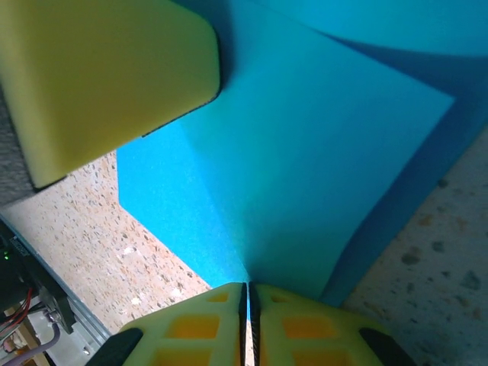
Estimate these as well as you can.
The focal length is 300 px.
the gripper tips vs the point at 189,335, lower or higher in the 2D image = higher
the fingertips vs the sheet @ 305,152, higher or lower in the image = lower
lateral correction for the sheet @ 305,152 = right
